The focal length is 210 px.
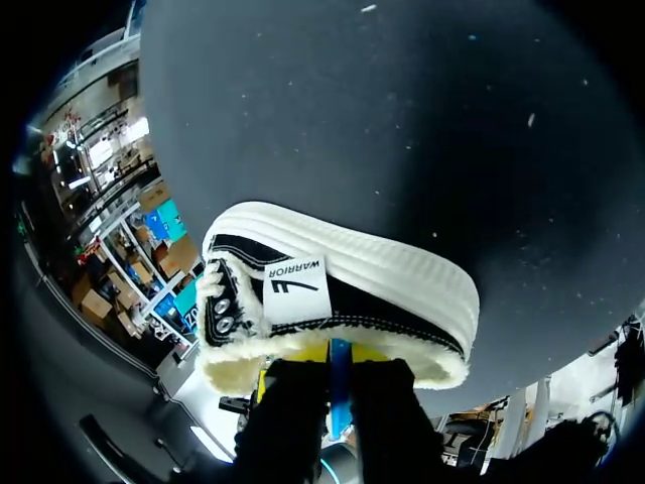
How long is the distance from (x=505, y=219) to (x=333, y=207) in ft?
0.310

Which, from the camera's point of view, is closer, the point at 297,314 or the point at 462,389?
the point at 297,314

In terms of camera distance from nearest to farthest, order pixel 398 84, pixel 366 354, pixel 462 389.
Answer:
pixel 398 84 → pixel 366 354 → pixel 462 389

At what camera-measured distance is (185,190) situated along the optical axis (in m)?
0.265

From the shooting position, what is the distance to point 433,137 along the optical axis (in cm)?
6.8

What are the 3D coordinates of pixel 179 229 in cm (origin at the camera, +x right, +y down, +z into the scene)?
(-107.5, -19.7, 116.1)

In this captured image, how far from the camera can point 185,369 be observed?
3.023 m

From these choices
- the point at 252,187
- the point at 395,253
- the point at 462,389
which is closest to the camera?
the point at 395,253

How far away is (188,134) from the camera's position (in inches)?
6.39

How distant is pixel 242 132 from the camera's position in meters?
0.122

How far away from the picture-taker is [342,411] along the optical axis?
0.076 m

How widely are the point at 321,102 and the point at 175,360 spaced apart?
192.93 inches

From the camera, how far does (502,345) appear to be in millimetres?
110

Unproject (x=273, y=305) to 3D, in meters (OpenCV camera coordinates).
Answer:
(-0.031, 0.023, 0.101)

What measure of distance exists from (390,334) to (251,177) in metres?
0.147

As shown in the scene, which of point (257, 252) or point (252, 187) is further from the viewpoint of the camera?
point (252, 187)

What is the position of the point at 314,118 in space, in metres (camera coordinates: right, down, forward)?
(-0.011, -0.071, 0.090)

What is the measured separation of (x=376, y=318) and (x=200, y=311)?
0.108m

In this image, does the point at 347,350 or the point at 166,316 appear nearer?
the point at 347,350

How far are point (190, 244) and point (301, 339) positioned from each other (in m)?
1.728

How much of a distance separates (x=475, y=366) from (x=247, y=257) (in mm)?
209

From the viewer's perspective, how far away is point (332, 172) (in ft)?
0.356

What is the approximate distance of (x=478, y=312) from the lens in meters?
0.097
